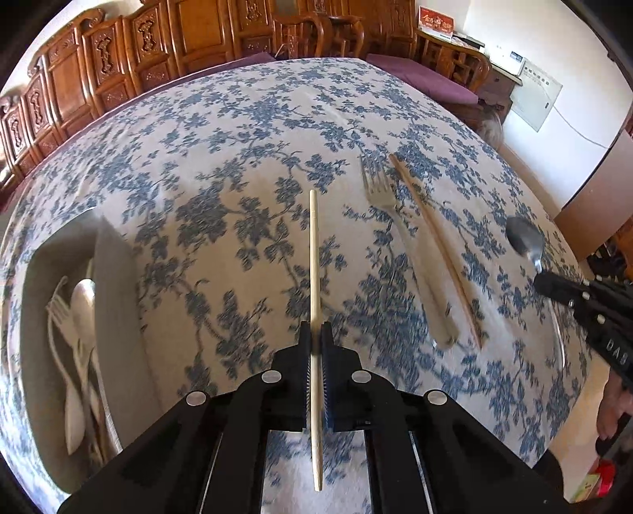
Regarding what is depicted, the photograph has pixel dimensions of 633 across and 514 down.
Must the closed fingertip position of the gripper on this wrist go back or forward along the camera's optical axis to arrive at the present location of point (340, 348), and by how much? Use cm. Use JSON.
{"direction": "back", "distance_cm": 3.5}

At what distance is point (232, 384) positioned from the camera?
0.13 meters

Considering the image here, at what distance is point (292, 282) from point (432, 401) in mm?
122

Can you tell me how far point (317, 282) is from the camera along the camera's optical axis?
14.7 centimetres

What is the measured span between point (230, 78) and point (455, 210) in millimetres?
480

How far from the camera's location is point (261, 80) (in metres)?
0.35

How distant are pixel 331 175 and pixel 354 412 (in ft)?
0.66

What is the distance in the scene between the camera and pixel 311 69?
0.39 m

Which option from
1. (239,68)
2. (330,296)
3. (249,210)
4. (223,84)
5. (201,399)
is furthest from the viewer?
(239,68)

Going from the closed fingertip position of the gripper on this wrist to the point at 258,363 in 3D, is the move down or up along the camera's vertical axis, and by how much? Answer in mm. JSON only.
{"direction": "down", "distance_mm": 24}

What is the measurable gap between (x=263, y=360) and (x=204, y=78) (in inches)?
22.77

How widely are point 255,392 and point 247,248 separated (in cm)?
12.4

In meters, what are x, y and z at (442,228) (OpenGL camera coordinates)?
(0.115, 0.036, -0.197)

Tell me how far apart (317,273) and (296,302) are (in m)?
0.03

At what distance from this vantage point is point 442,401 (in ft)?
0.20

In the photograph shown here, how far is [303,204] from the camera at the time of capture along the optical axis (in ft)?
0.66

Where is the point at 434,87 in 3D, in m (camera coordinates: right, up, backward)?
(0.448, 0.691, -0.652)

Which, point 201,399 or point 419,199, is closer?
point 201,399

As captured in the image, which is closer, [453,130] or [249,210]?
[249,210]

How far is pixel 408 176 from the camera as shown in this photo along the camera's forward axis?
22.6 centimetres

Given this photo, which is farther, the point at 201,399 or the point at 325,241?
the point at 325,241

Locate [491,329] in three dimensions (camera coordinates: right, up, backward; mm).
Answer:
(142, -49, -155)

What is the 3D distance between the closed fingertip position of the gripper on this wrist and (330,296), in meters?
0.04

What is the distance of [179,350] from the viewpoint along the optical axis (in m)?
0.14

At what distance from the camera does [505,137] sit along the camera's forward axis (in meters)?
1.12

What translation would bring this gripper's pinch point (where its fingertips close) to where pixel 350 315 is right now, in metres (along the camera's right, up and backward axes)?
(0.023, 0.004, -0.028)

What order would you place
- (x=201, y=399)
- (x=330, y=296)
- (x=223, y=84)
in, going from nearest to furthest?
(x=201, y=399) < (x=330, y=296) < (x=223, y=84)
